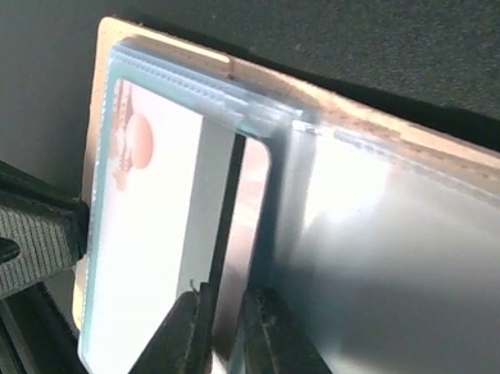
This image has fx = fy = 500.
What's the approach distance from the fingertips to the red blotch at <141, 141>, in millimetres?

Roughly 32 millimetres ahead of the tips.

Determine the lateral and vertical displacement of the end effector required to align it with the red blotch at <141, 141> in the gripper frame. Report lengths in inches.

Go 0.8 inches to the left and 0.8 inches up.

